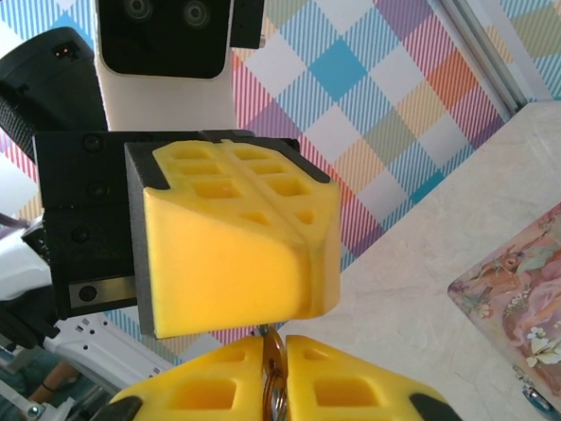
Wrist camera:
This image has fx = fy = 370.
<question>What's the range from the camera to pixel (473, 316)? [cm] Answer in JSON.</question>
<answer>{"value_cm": 36.0}</answer>
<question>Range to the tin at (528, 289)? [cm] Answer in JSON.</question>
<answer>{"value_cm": 34.3}</answer>
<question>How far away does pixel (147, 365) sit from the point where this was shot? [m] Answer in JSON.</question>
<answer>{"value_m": 0.457}</answer>
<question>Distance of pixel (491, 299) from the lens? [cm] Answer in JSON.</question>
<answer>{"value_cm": 36.2}</answer>
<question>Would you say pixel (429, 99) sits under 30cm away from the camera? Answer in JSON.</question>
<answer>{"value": false}</answer>
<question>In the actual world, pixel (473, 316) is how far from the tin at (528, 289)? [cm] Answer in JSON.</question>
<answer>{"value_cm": 5.3}</answer>
